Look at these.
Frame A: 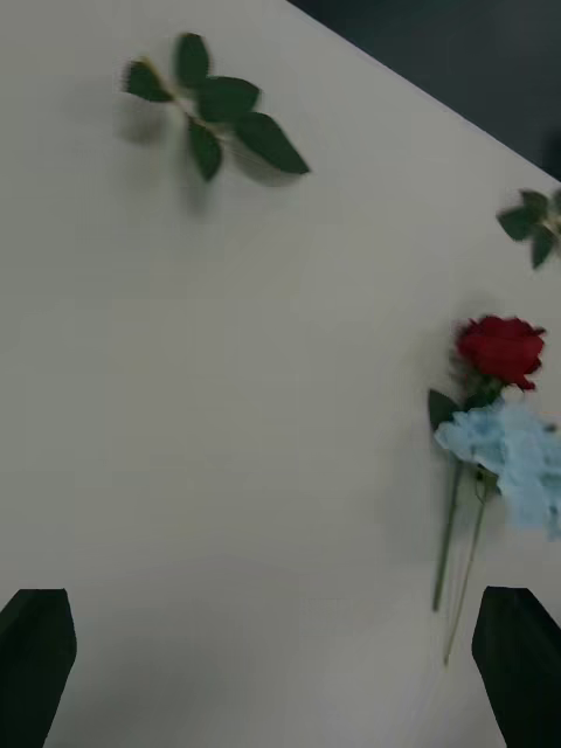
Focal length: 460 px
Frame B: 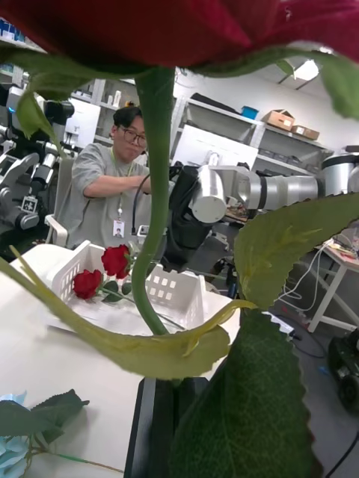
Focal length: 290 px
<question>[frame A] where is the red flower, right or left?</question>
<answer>right</answer>
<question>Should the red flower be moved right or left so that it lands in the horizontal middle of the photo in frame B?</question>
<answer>right</answer>
